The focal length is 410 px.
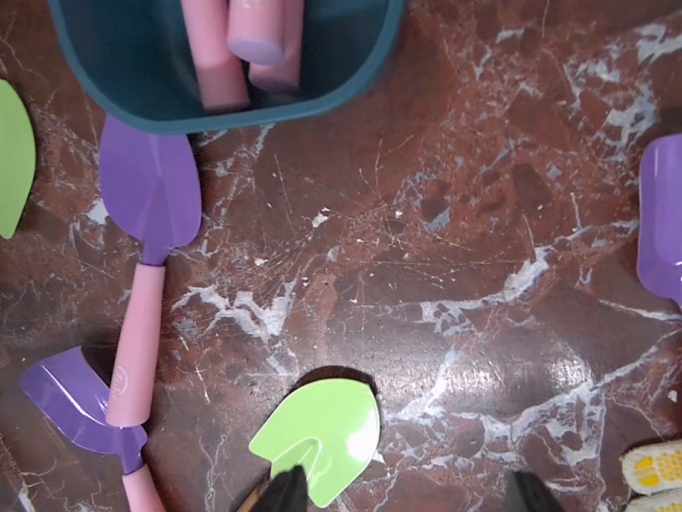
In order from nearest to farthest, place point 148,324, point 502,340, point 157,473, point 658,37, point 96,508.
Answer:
1. point 658,37
2. point 502,340
3. point 148,324
4. point 157,473
5. point 96,508

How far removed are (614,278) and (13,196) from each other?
40.4 cm

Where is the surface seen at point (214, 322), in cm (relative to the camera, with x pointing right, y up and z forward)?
(-8.7, -4.4, 30.7)

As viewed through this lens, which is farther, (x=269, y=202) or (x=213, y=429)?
(x=213, y=429)

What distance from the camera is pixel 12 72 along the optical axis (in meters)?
0.308

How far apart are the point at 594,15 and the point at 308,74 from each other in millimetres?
159

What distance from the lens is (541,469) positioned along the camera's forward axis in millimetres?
258

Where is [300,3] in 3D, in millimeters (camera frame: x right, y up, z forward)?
(-19, 123, 219)

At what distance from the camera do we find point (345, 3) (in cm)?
23.0

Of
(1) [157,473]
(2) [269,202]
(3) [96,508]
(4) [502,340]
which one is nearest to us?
(4) [502,340]

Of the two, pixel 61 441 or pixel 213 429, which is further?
pixel 61 441

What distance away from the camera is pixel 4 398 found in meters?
0.380

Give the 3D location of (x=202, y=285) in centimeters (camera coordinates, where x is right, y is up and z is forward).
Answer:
(-9.3, -1.9, 30.2)

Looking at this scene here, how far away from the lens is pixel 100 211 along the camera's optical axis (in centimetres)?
31.2

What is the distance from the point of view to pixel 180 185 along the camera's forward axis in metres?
0.280

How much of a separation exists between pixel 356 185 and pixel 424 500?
0.215m

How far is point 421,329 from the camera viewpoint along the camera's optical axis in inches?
10.30

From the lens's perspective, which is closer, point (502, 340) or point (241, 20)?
point (241, 20)

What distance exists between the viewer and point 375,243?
258 mm

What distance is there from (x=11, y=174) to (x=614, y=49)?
1.290ft

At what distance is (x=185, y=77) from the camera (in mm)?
263

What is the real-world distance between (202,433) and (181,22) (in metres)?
0.266
